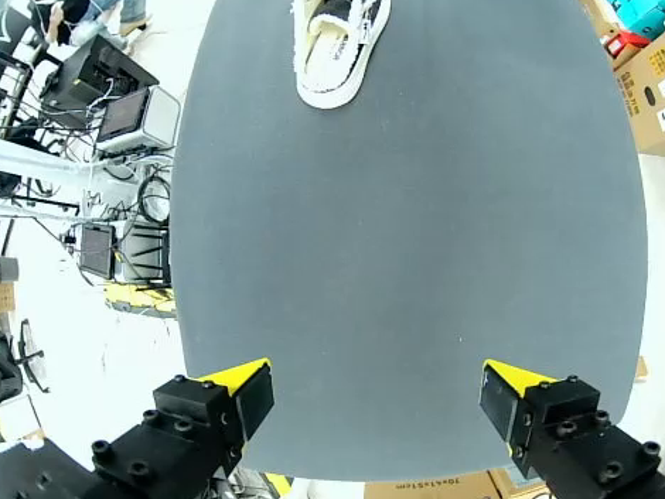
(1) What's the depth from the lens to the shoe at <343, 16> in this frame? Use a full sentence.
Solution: The range from the camera to the shoe at <343, 16> is 0.273m.
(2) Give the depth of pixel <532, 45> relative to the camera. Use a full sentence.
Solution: By my estimate, pixel <532, 45> is 0.293m from the camera.
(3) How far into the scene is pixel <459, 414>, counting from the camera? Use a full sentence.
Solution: Pixel <459, 414> is at a depth of 0.303m.
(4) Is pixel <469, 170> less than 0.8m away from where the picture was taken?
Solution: yes
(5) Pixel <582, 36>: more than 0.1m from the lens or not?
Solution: yes
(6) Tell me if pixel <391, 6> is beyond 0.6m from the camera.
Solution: no
